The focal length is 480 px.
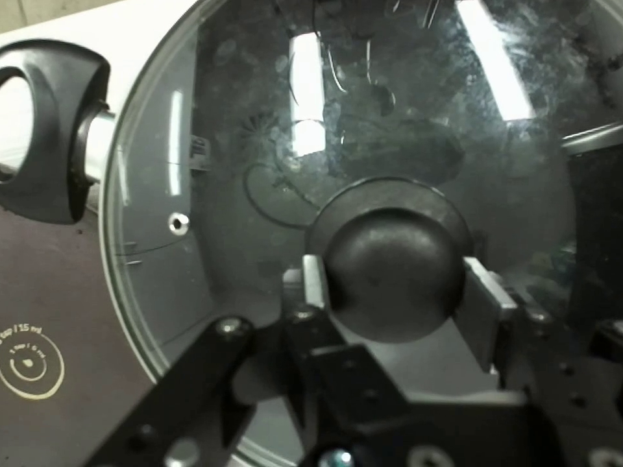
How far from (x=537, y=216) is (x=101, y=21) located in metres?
0.282

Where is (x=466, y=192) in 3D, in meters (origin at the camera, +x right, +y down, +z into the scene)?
(0.059, -0.016, 0.184)

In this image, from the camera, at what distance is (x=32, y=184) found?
220 millimetres

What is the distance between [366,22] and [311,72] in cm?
2.6

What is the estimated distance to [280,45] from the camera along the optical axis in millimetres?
178

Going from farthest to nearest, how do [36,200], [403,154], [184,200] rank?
[36,200]
[184,200]
[403,154]

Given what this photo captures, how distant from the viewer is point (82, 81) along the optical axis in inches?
8.22

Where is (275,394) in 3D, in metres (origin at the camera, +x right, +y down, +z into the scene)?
(-0.009, 0.040, 0.119)

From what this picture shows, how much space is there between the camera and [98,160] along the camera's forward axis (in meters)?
0.216

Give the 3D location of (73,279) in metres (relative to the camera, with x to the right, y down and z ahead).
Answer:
(-0.176, 0.034, 0.347)

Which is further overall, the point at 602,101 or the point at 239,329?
the point at 602,101

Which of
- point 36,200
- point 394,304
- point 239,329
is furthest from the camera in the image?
point 36,200

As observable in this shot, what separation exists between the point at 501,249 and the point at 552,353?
8.8 centimetres

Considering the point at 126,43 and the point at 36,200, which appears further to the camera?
the point at 126,43

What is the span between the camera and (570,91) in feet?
0.575

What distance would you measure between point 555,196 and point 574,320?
0.167 ft

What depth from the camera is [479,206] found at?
0.606ft

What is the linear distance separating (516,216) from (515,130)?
1.28 inches

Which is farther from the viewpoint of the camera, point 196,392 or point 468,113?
point 468,113

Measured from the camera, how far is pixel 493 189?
0.603ft

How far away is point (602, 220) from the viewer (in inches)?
7.29

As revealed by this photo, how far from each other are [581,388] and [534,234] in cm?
10.5

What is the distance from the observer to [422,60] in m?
0.174
